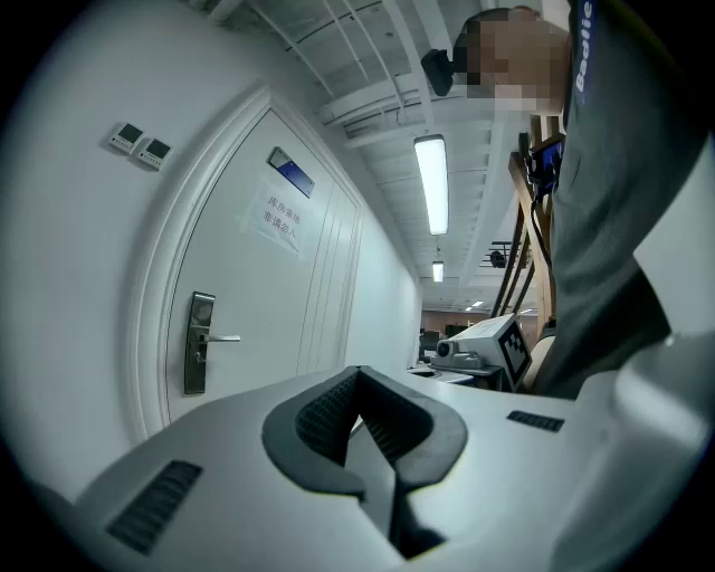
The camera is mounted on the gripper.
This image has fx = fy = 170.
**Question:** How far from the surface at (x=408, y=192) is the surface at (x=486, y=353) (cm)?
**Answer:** 196.3 cm

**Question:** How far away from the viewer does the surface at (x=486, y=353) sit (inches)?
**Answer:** 5.3 in

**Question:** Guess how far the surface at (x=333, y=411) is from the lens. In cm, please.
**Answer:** 7.8 cm

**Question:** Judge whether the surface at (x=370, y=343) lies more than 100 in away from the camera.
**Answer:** Nope

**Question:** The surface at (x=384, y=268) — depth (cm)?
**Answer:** 189.1 cm

